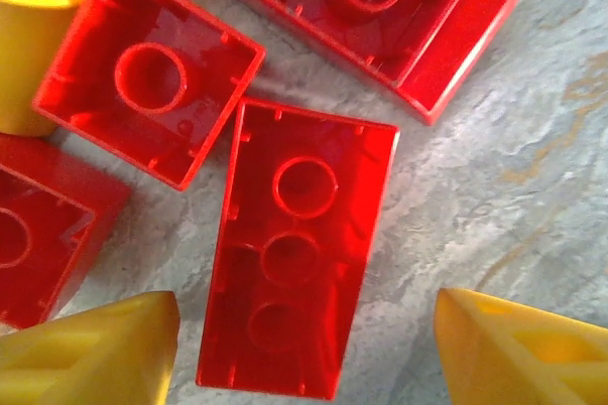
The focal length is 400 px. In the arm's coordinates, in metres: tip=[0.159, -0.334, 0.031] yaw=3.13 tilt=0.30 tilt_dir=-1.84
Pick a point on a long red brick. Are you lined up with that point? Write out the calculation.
Long red brick: pixel (294, 244)
Going straight down, the gripper lands at: (304, 312)
Offset right in the image ≈ -0.002 m
Offset up in the image ≈ 0.018 m
Image right, in the arm's axes = (cos(yaw), sin(yaw)) = (cos(3.13), sin(3.13)) = (-1.000, 0.012)
Image up, in the arm's axes = (-sin(yaw), cos(yaw)) = (-0.012, -1.000)
Move = offset right · image right + offset up · image up = -0.002 · (-1.000, 0.012) + 0.018 · (-0.012, -1.000) = (0.002, -0.018) m
Goal = tip + move = (0.159, -0.334) + (0.002, -0.018) = (0.161, -0.352) m
Distance to move = √(0.002² + (-0.018)²) = 0.018 m
Lined up (within 0.02 m)? 0.018 < 0.02, so yes
